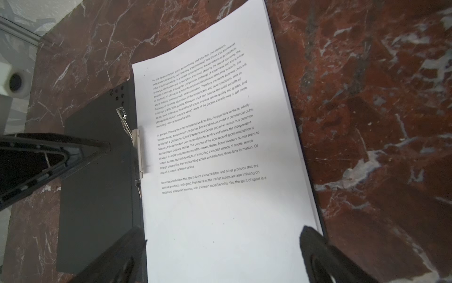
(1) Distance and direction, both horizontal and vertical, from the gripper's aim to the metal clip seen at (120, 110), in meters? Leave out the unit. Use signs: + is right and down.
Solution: [-0.18, -0.01]
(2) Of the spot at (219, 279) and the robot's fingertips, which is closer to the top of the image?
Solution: the robot's fingertips
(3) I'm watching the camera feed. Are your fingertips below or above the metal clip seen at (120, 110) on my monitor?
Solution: below
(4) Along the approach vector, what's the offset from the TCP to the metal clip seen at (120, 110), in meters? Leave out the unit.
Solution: 0.23
